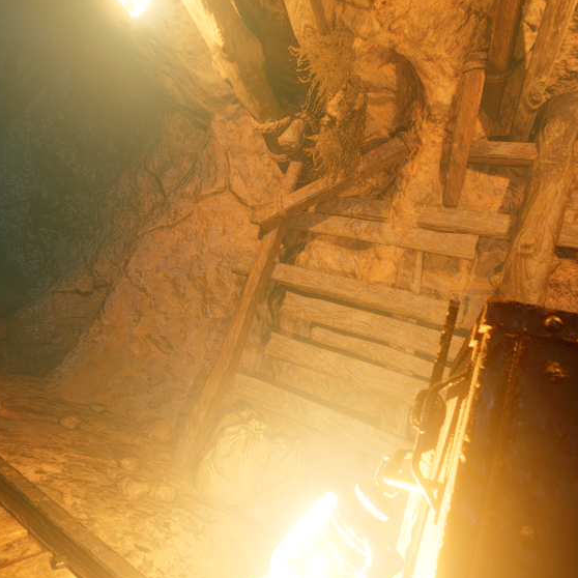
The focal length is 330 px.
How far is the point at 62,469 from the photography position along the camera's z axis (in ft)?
7.74

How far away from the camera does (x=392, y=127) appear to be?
3725 millimetres

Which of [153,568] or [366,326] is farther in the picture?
[366,326]

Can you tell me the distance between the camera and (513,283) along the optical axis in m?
2.68

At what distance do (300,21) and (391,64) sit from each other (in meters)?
0.99

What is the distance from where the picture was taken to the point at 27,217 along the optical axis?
7.87 metres

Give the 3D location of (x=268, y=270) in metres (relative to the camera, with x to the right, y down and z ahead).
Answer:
(-0.23, -0.21, 3.91)

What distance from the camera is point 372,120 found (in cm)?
369

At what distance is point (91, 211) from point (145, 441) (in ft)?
15.8

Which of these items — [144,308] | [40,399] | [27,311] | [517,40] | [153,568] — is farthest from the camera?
[27,311]

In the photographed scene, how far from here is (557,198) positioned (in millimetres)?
2776

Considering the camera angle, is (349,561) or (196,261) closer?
(349,561)

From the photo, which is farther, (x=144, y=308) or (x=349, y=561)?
(x=144, y=308)

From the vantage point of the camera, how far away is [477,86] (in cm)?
289

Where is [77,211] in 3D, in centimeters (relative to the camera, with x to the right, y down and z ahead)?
(-416, -152, 678)

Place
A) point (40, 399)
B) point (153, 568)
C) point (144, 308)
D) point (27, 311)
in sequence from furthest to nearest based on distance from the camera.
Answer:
point (27, 311) > point (144, 308) > point (40, 399) > point (153, 568)

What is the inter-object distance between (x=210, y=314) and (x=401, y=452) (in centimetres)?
380

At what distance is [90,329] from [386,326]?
12.9ft

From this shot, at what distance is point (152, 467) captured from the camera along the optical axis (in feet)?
9.87

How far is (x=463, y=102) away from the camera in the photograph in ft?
9.82

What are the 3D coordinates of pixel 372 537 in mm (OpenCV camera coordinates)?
(189, 559, 730)

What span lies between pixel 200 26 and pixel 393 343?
326cm

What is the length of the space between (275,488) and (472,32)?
4297mm
